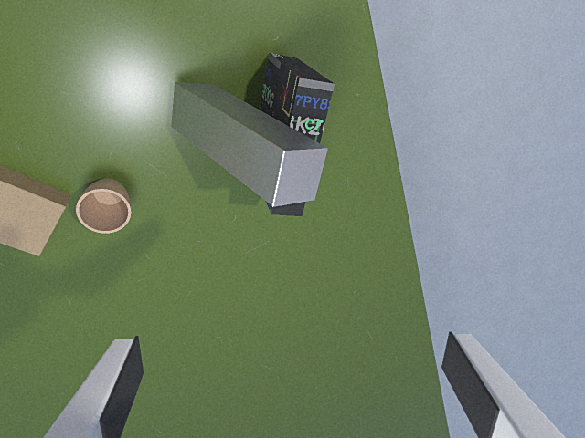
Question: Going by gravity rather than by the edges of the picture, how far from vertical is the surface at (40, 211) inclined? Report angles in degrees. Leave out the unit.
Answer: 90

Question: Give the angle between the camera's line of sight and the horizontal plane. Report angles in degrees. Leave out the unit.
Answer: 56

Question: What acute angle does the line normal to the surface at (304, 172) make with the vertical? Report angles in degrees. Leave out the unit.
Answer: 24

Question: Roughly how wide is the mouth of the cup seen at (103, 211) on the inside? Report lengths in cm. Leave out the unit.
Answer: 4.7

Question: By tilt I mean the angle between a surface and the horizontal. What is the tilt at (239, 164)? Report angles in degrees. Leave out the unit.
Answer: 66

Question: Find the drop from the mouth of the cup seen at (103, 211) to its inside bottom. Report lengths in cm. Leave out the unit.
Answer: 4.4

